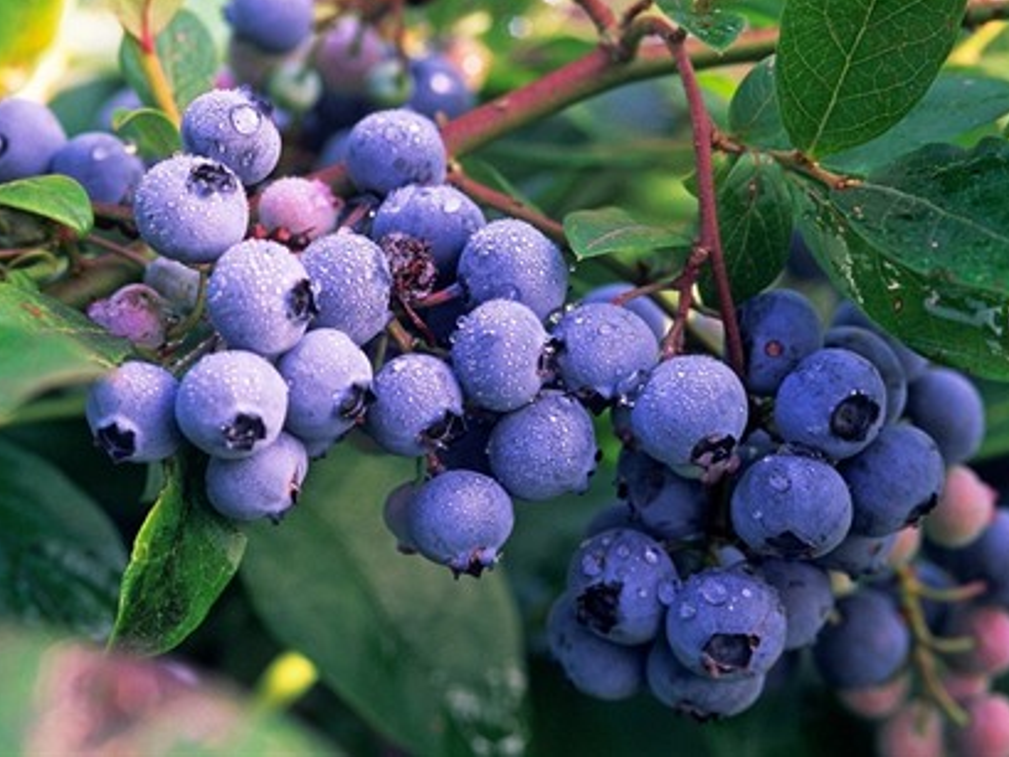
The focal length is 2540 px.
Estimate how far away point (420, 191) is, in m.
0.322
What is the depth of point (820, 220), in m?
0.327
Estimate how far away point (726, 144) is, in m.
0.339
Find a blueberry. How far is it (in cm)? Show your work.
Location: (790, 506)
Opposite edges: (731, 501), (852, 511)
Apparent size = √((852 − 731)² + (511 − 501)²) = 121 px
Physical size ≈ 1.5 cm
Distance = focal length × physical size / apparent size = 2540 × 1.5 / 121 = 31.5 cm
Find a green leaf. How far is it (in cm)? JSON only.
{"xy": [980, 220], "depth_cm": 31.0}
